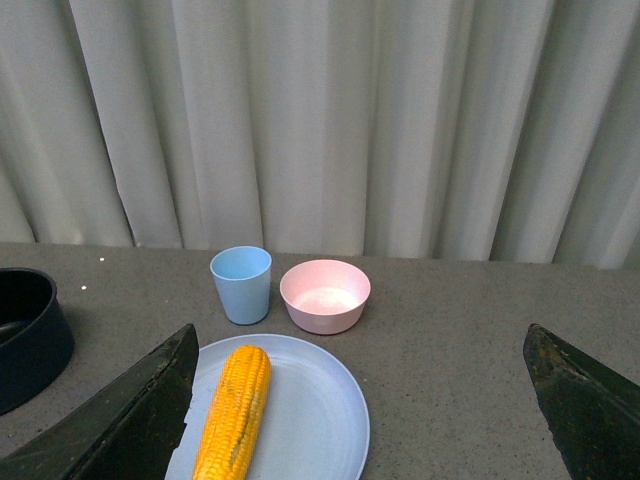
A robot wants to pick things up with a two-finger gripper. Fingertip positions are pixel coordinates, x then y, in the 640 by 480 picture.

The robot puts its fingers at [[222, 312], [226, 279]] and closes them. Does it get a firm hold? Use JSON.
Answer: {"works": true}

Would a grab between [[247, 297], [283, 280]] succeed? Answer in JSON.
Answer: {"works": false, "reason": "finger_hits_object"}

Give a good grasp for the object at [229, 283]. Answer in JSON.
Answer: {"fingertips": [[210, 300], [281, 287]]}

